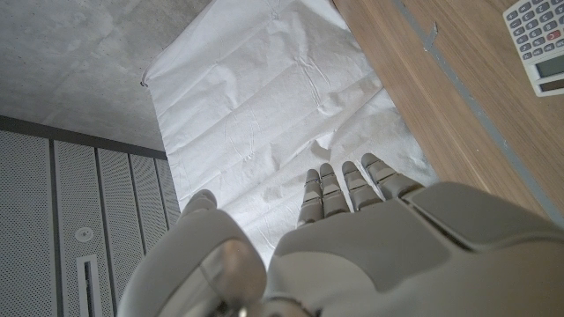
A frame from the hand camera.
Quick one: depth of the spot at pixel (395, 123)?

57.9 cm

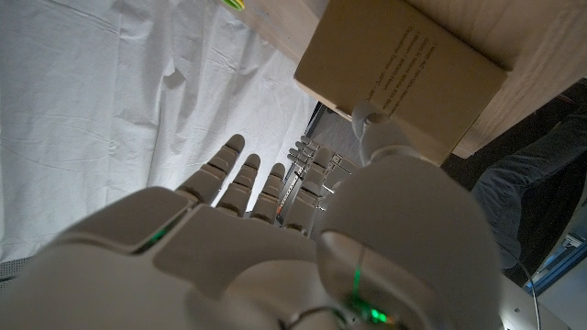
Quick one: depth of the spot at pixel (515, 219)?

107.7 cm

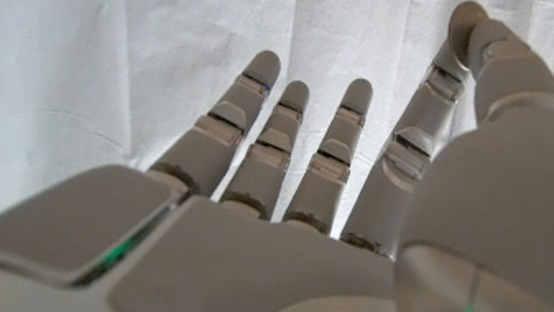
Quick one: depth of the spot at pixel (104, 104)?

57.4 cm

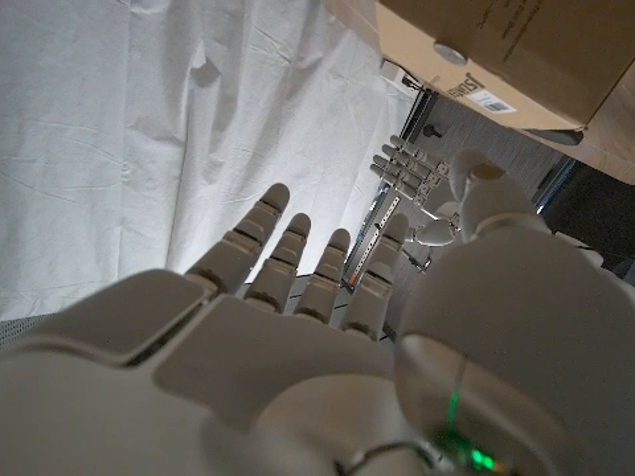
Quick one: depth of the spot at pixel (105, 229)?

76.0 cm

